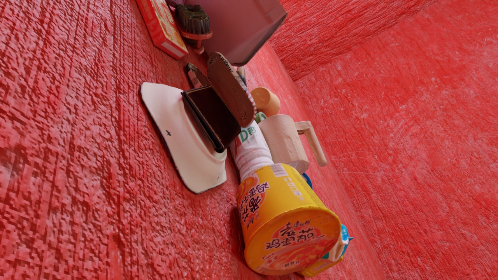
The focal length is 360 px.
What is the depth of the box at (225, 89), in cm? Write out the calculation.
Edges: (207, 59), (254, 119)
True span ≈ 13.6 cm
Span in the image = sqrt((254 - 207)^2 + (119 - 59)^2) = 76 px
Distance from the camera = focal length * true span / span in the image = 360 * 13.6 / 76 = 64.4 cm
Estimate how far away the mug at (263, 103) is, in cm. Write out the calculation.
Edges: (250, 91), (279, 111)
True span ≈ 9.5 cm
Span in the image = sqrt((279 - 250)^2 + (111 - 91)^2) = 35 px
Distance from the camera = focal length * true span / span in the image = 360 * 9.5 / 35 = 97.7 cm
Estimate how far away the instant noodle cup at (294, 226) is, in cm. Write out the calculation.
Edges: (282, 163), (282, 275)
True span ≈ 16.3 cm
Span in the image = 275 - 163 = 112 px
Distance from the camera = focal length * true span / span in the image = 360 * 16.3 / 112 = 52.4 cm
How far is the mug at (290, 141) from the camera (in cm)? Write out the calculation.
Edges: (277, 114), (301, 173)
True span ≈ 12.5 cm
Span in the image = sqrt((301 - 277)^2 + (173 - 114)^2) = 64 px
Distance from the camera = focal length * true span / span in the image = 360 * 12.5 / 64 = 70.3 cm
